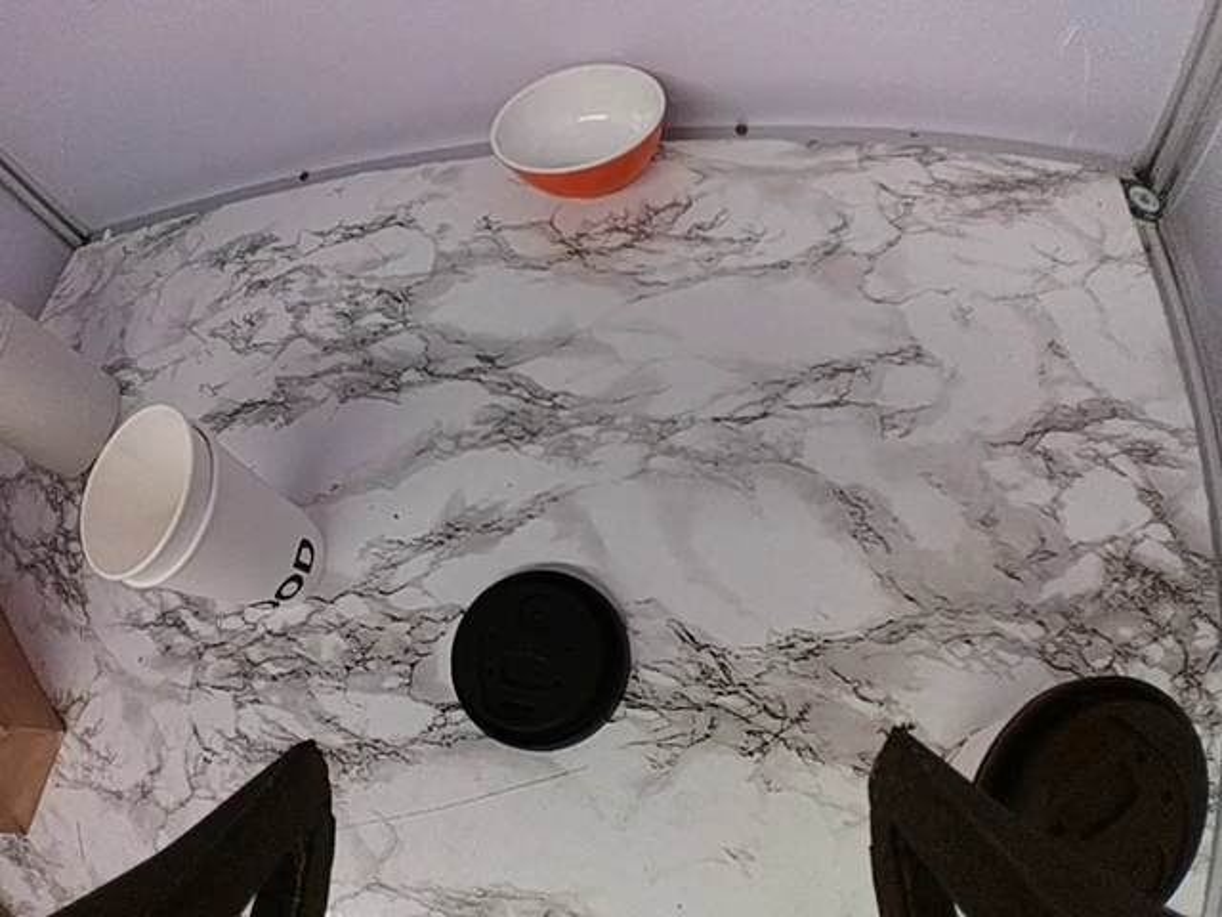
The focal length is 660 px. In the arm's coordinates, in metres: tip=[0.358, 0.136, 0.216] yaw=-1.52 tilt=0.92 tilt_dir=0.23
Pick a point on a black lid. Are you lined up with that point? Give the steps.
Black lid: pixel (541, 663)
Going straight down, the gripper lands at: (700, 760)
Gap right in the image ≈ -0.071 m
Gap up in the image ≈ 0.048 m
Image right, in the arm's axes = (cos(yaw), sin(yaw)) = (cos(-1.52), sin(-1.52)) = (0.051, -0.999)
Image up, in the arm's axes = (-sin(yaw), cos(yaw)) = (0.999, 0.051)
Move = gap right × image right + gap up × image up = -0.071 × (0.051, -0.999) + 0.048 × (0.999, 0.051) = (0.044, 0.073) m
Target = tip + move = (0.358, 0.136) + (0.044, 0.073) = (0.402, 0.209) m
Distance to move = √(0.044² + 0.073²) = 0.085 m
Lined up (within 0.02 m)? 0.085 ≥ 0.02, so no
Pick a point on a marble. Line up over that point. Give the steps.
Marble: pixel (846, 409)
Going straight down, the gripper lands at: (700, 760)
Gap right in the image ≈ 0.088 m
Gap up in the image ≈ 0.169 m
Image right, in the arm's axes = (cos(yaw), sin(yaw)) = (cos(-1.52), sin(-1.52)) = (0.051, -0.999)
Image up, in the arm's axes = (-sin(yaw), cos(yaw)) = (0.999, 0.051)
Move = gap right × image right + gap up × image up = 0.088 × (0.051, -0.999) + 0.169 × (0.999, 0.051) = (0.173, -0.079) m
Target = tip + move = (0.358, 0.136) + (0.173, -0.079) = (0.531, 0.057) m
Distance to move = √(0.173² + (-0.079)²) = 0.190 m
Lined up before moving (within 0.02 m)? 0.190 ≥ 0.02, so no
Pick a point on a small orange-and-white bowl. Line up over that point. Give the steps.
Small orange-and-white bowl: pixel (579, 134)
Going straight down, the gripper lands at: (700, 760)
Gap right in the image ≈ -0.050 m
Gap up in the image ≈ 0.396 m
Image right, in the arm's axes = (cos(yaw), sin(yaw)) = (cos(-1.52), sin(-1.52)) = (0.051, -0.999)
Image up, in the arm's axes = (-sin(yaw), cos(yaw)) = (0.999, 0.051)
Move = gap right × image right + gap up × image up = -0.050 × (0.051, -0.999) + 0.396 × (0.999, 0.051) = (0.393, 0.070) m
Target = tip + move = (0.358, 0.136) + (0.393, 0.070) = (0.751, 0.206) m
Distance to move = √(0.393² + 0.070²) = 0.399 m
Lined up before moving (within 0.02 m)? 0.399 ≥ 0.02, so no
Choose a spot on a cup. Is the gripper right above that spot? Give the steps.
Cup: pixel (159, 463)
Going straight down, the gripper lands at: (700, 760)
Gap right in the image ≈ -0.256 m
Gap up in the image ≈ 0.130 m
Image right, in the arm's axes = (cos(yaw), sin(yaw)) = (cos(-1.52), sin(-1.52)) = (0.051, -0.999)
Image up, in the arm's axes = (-sin(yaw), cos(yaw)) = (0.999, 0.051)
Move = gap right × image right + gap up × image up = -0.256 × (0.051, -0.999) + 0.130 × (0.999, 0.051) = (0.117, 0.262) m
Target = tip + move = (0.358, 0.136) + (0.117, 0.262) = (0.475, 0.398) m
Distance to move = √(0.117² + 0.262²) = 0.287 m
Lined up (within 0.02 m)? 0.287 ≥ 0.02, so no
